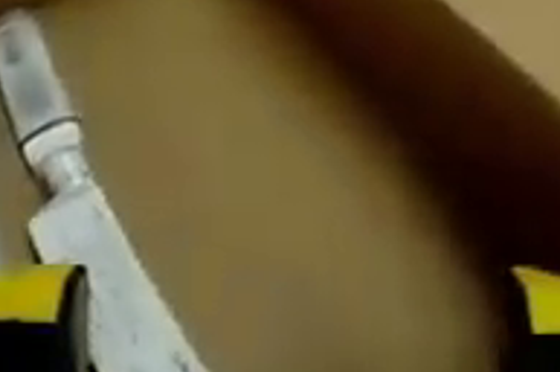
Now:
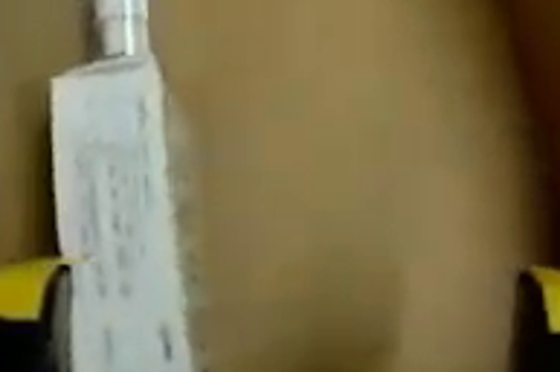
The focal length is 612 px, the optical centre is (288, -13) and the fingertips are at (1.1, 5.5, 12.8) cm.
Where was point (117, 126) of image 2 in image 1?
[84, 233]
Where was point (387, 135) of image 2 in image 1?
[307, 192]
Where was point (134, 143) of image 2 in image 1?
[101, 240]
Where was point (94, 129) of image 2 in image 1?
[69, 240]
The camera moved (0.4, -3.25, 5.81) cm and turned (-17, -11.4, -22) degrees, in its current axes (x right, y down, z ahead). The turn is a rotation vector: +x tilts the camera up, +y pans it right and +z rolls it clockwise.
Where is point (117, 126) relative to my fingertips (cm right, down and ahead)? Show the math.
Same point in image 1: (84, 233)
Lens distortion: noticeable, but triangulation still works here
Without the rotation = (84, 233) rotated by (17, 11.4, 22) degrees = (182, -25)
Shift in y = -25 − 126 = -151 px
Pixels from centre = -25 − (-13) = -12 px
Depth = (focal length × move down − pixels from centre × move ahead) ÷ shift = (612 × (-3.25) − (-12) × 5.81) ÷ (-151) = (-1989 − (-69.72)) ÷ (-151) = -1919.28 ÷ (-151) = 12.7 cm
Right of the camera ≈ -3.7 cm
Down from the camera ≈ 3.0 cm
From the fingertips = (right, down, depth) − fingertips = (-3.7, 3.0, 12.7) − (1.1, 5.5, 12.8) = (-4.8, -2.5, -0.1) cm
Between the fingers? no
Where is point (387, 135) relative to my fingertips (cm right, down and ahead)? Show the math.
Same point in image 1: (307, 192)
Lens distortion: small
Without the rotation = (307, 192) rotated by (17, 11.4, 22) degrees = (382, 24)
Shift in y = 24 − 135 = -111 px
Pixels from centre = 24 − (-13) = 37 px
Depth = (focal length × move down − pixels from centre × move ahead) ÷ shift = (612 × (-3.25) − 37 × 5.81) ÷ (-111) = (-1989 − 214.97) ÷ (-111) = -2203.97 ÷ (-111) = 19.9 cm
Right of the camera = (x − centre x) × depth ÷ focal length = (387 − 288) × 19.9 ÷ 612 = 3.2 cm
Down from the camera = (y − centre y) × depth ÷ focal length = (135 − (-13)) × 19.9 ÷ 612 = 4.8 cm
From the fingertips = (right, down, depth) − fingertips = (3.2, 4.8, 19.9) − (1.1, 5.5, 12.8) = (2.1, -0.7, 7.1) cm
Between the fingers? no
